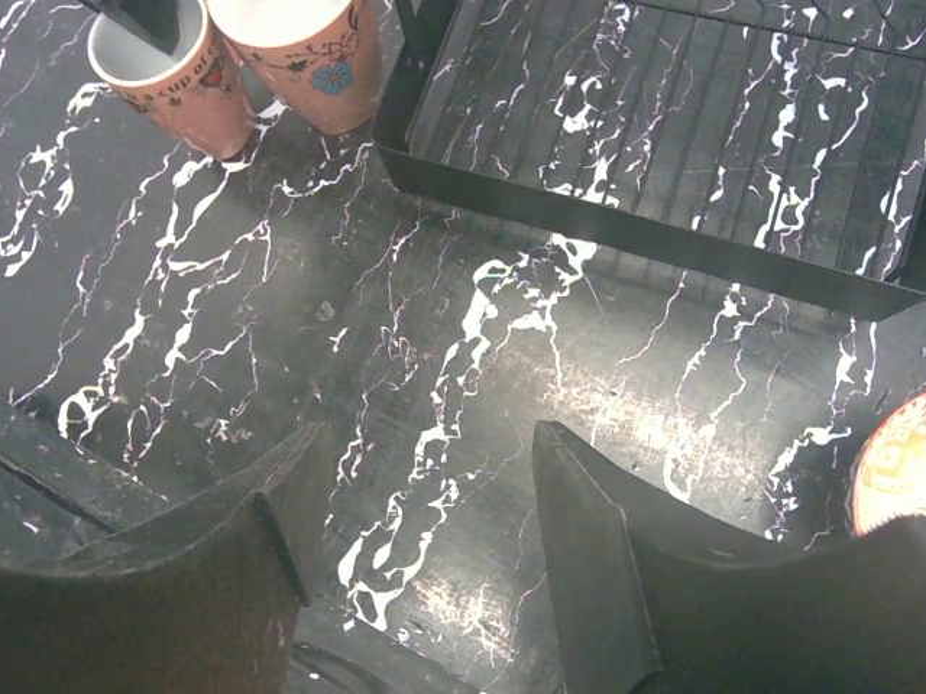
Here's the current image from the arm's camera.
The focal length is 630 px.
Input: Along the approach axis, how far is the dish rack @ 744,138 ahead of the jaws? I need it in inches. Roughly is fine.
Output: Approx. 10 inches.
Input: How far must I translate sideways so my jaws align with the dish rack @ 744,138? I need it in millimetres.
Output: Probably 190 millimetres right.
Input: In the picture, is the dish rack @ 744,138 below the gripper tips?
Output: No.
